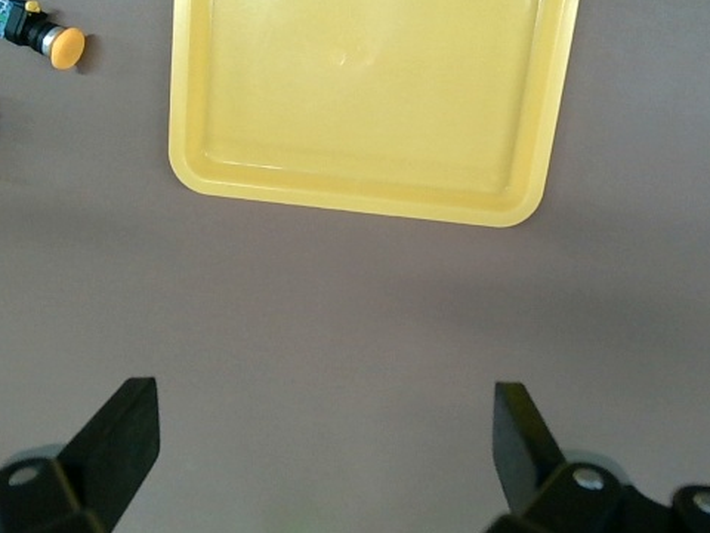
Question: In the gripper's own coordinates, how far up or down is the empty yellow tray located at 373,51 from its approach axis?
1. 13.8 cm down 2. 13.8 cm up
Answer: 2.

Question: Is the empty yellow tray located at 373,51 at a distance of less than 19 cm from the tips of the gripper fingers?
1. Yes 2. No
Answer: 2.

